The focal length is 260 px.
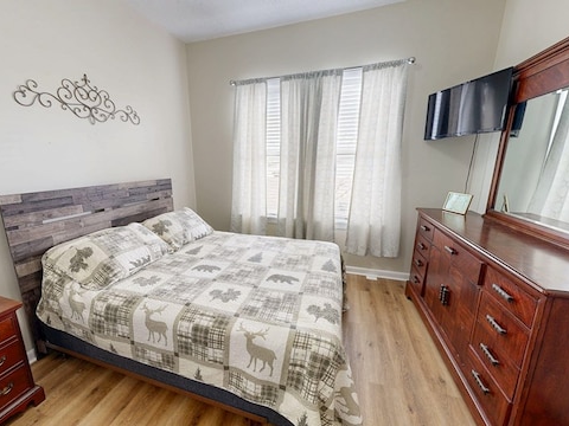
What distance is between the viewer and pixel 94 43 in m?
1.92

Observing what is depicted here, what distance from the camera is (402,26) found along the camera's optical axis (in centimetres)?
255

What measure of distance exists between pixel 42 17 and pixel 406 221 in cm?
353

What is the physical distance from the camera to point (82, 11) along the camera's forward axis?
1820 millimetres

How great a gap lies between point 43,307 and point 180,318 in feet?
3.47

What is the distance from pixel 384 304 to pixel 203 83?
3.20 m

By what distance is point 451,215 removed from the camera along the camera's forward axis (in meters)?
2.28

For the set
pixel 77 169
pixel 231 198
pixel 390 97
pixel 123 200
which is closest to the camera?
pixel 77 169

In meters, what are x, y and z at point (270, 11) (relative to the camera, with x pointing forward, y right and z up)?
(2.47, -0.15, 1.95)

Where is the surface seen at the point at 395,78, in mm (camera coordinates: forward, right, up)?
(2602, 1047, 1303)

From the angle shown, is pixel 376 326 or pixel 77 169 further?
pixel 376 326

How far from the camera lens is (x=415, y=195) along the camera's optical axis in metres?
2.84

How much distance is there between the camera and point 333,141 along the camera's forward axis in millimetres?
2822

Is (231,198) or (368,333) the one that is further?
(231,198)

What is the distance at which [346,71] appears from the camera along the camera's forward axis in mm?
2714

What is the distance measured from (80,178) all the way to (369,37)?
2.93 m

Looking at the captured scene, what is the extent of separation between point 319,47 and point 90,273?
2908 millimetres

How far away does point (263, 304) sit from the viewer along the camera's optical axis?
1.37m

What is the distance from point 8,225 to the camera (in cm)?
137

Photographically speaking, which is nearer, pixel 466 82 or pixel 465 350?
pixel 465 350

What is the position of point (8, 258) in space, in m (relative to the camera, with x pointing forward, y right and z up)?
(1.47, -1.77, -0.29)

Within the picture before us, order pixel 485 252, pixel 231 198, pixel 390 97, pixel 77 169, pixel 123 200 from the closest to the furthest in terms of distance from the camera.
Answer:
1. pixel 485 252
2. pixel 77 169
3. pixel 123 200
4. pixel 390 97
5. pixel 231 198

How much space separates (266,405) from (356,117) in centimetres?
263
